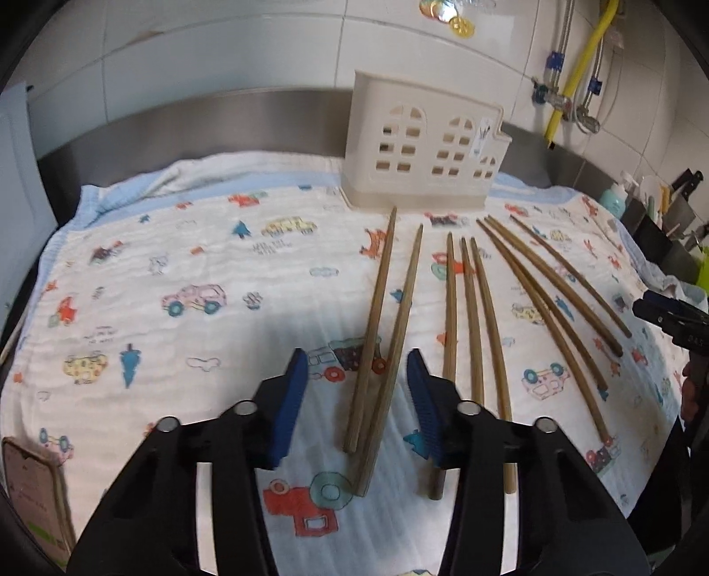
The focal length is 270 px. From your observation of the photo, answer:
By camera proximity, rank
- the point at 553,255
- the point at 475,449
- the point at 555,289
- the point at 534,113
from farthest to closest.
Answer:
the point at 534,113, the point at 553,255, the point at 555,289, the point at 475,449

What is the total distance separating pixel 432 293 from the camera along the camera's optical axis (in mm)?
212

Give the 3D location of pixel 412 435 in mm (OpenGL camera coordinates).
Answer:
(31, -83, -134)

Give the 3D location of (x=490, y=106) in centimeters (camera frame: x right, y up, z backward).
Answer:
(13.6, 18.4, -21.0)

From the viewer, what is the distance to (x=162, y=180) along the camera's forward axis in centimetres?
26.0

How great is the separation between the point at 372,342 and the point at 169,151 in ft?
1.12

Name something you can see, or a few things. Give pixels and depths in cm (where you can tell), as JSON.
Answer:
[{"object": "tiled wall", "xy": [222, 58]}, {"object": "cream holder", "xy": [426, 146], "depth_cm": 23.8}, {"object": "yellow hose", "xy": [581, 67]}, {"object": "printed cloth", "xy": [177, 275], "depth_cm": 18.7}]

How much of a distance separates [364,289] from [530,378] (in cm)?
14.6

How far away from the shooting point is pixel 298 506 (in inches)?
3.90

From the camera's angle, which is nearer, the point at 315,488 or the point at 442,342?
the point at 315,488

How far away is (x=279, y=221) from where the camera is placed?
0.822ft

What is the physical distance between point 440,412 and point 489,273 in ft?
0.65

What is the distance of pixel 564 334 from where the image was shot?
0.648 feet

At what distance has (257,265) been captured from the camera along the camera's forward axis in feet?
0.68

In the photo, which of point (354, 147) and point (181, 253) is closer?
point (181, 253)

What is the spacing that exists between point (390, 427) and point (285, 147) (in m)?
0.33

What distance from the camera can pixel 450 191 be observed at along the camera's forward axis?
28.8 cm

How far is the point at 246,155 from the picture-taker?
28.9cm
